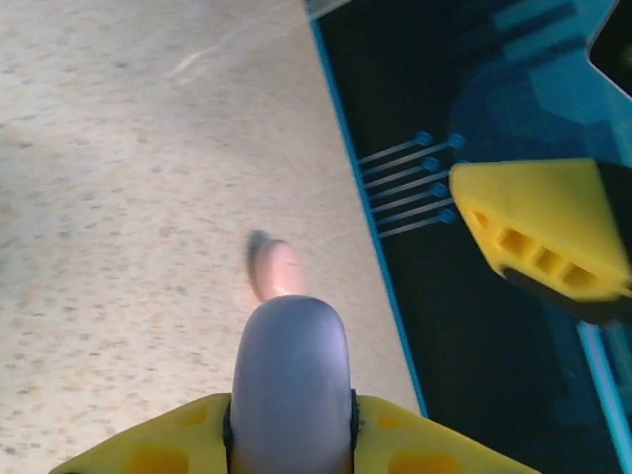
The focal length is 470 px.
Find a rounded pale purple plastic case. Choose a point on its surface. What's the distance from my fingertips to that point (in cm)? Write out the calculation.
Where the fingertips would meet: at (292, 424), depth ≈ 9.3 cm
Rounded pale purple plastic case: at (289, 411), depth ≈ 7.2 cm
Ahead = object depth - fingertip depth = 7.2 - 9.3 = -2.1 cm
Right of the fingertips ≈ -0.1 cm
Down from the fingertips ≈ -1.0 cm
Distance = √(ahead² + right² + down²) = √((-2.1)² + (-0.1)² + (-1.0)²) = 2.3 cm
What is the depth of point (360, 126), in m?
0.68
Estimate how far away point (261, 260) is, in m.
0.31
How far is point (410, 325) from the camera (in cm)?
65.0
